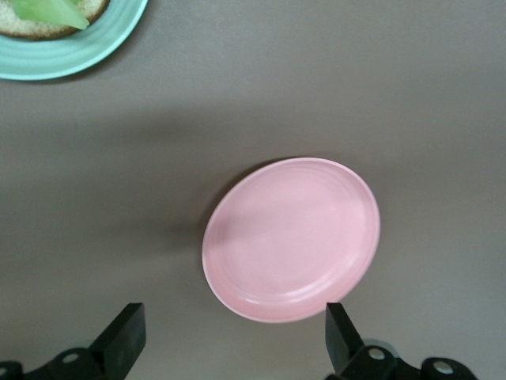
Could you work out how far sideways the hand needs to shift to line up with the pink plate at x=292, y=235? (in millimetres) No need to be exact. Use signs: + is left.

-52

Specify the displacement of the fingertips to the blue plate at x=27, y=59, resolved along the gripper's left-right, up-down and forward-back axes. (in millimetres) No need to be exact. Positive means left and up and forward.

[157, 154, 72]

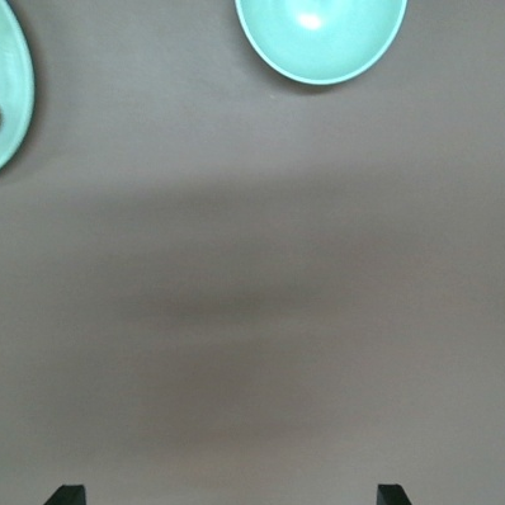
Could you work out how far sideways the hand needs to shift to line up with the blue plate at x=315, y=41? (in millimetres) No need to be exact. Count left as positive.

-54

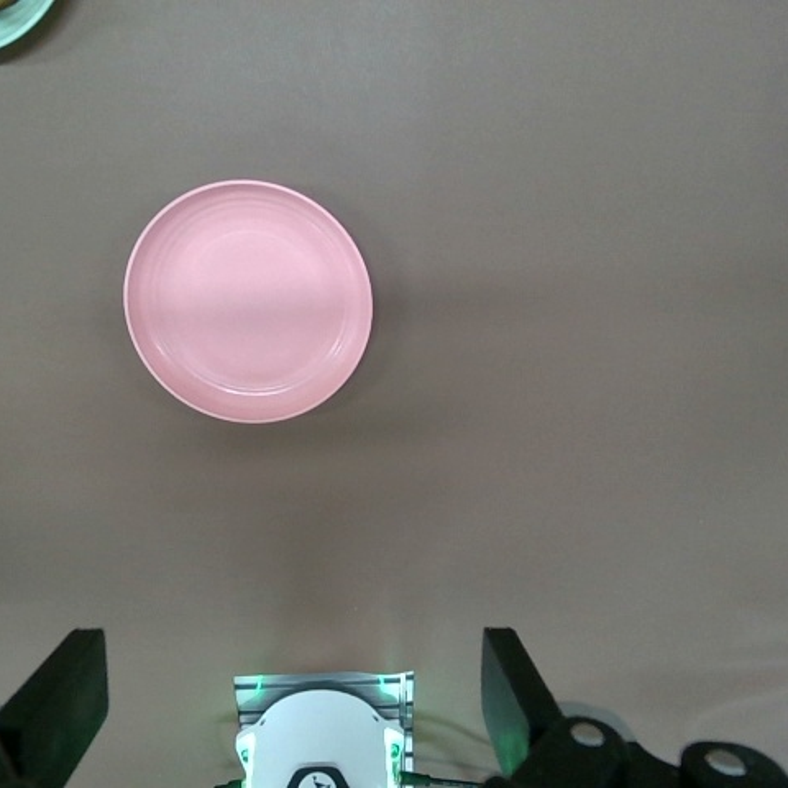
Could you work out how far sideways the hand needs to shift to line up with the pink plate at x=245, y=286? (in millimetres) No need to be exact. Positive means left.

66

